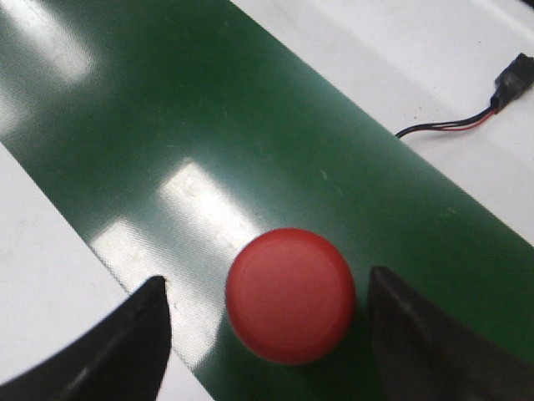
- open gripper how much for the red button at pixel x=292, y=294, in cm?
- approximately 3.8cm
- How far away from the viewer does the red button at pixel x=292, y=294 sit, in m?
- approximately 0.118m
